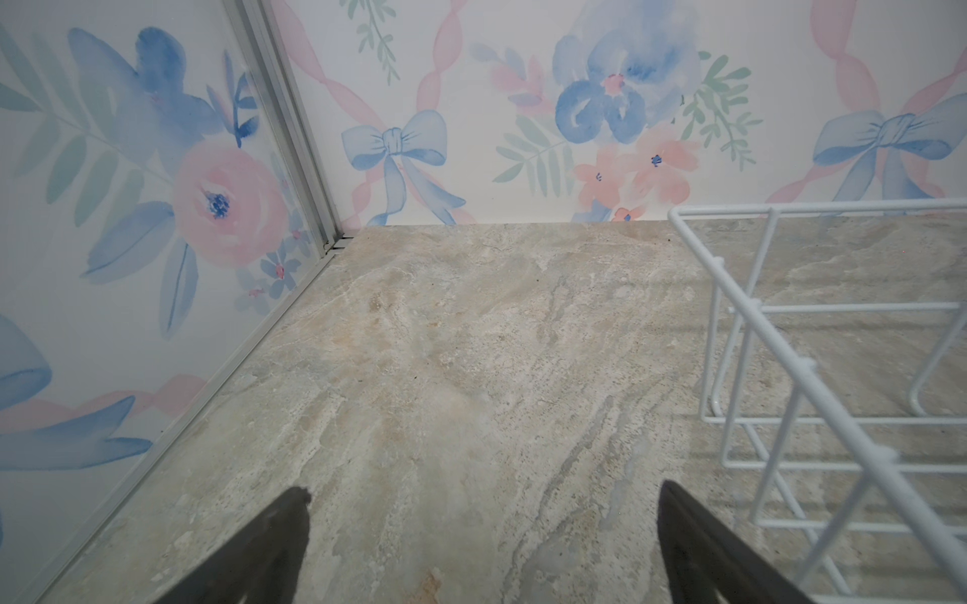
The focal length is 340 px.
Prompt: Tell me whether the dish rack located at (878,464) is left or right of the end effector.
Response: right

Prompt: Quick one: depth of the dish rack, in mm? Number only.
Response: 71

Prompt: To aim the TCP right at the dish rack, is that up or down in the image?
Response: up

